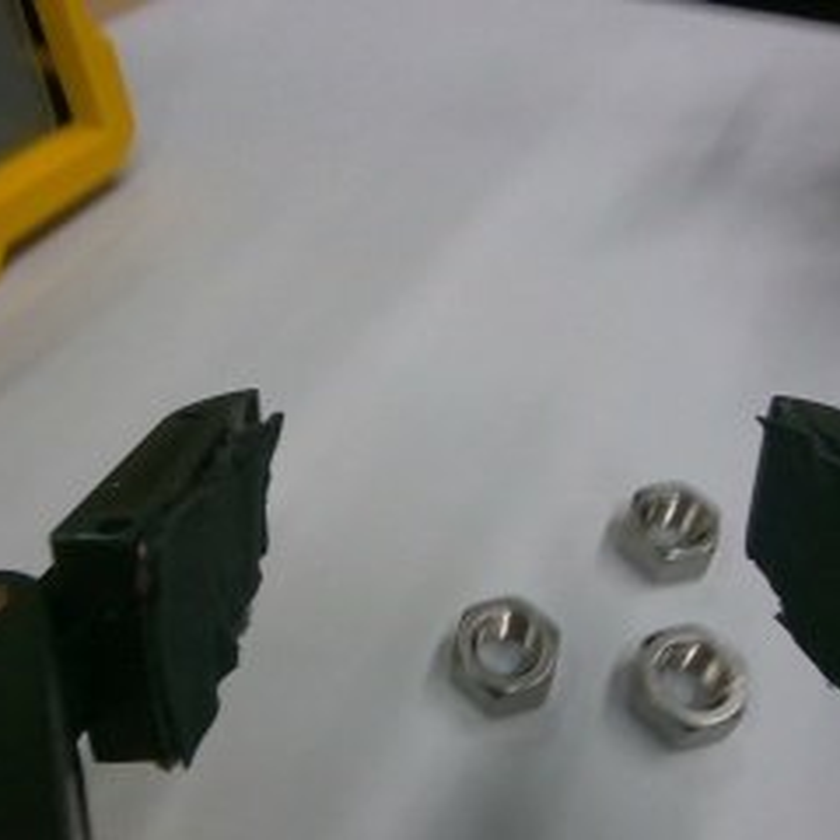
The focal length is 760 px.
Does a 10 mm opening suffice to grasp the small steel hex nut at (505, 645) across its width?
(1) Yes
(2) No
(2)

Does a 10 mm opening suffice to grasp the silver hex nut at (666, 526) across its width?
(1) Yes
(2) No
(2)

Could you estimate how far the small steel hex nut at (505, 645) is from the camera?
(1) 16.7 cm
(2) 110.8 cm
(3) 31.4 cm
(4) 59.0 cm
(1)

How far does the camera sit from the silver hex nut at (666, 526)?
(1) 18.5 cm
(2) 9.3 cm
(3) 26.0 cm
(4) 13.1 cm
(1)

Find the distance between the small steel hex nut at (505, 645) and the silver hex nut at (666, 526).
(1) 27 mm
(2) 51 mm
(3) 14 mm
(2)

